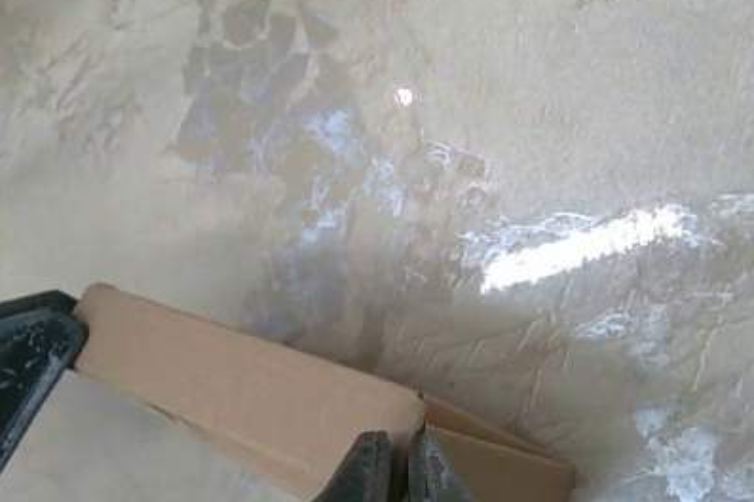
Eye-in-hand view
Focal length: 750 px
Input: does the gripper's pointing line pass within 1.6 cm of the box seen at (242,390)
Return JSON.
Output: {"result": false}
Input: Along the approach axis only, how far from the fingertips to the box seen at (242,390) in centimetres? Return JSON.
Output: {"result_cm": 2.4}
